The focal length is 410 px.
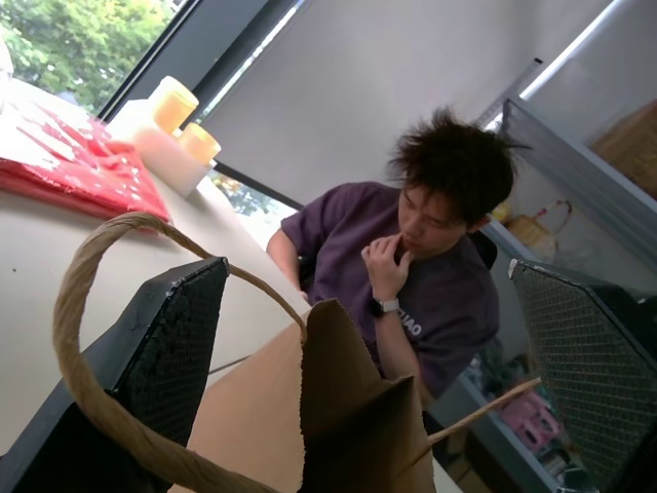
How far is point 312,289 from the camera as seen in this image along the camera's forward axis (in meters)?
0.995

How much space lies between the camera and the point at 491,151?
70.4 centimetres

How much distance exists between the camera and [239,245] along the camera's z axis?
65.7 cm

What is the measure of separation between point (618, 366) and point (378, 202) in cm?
88.7

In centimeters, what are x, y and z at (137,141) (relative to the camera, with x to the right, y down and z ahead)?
(-26.5, -14.6, 55.4)

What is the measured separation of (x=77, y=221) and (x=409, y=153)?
1.873 feet

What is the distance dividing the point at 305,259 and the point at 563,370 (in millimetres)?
949

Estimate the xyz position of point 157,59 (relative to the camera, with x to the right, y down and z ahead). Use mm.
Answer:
(-405, -444, 945)

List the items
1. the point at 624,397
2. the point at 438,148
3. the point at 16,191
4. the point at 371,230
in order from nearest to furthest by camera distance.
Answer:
1. the point at 624,397
2. the point at 16,191
3. the point at 438,148
4. the point at 371,230

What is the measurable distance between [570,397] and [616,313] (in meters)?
0.021

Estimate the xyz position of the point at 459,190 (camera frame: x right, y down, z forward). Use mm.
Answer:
(232, -100, 715)

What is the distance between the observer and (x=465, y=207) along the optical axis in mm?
724

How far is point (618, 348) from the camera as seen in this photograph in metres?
0.066

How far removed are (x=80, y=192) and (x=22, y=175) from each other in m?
0.051

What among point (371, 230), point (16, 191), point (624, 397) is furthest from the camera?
point (371, 230)

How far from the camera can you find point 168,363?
69mm

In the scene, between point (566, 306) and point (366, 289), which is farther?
point (366, 289)

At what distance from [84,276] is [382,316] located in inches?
31.82

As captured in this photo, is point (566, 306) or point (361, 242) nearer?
point (566, 306)

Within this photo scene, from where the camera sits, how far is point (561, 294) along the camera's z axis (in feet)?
0.271

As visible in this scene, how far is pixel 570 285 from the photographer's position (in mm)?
79

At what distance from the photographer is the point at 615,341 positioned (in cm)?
6.7

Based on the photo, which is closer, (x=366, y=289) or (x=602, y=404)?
(x=602, y=404)
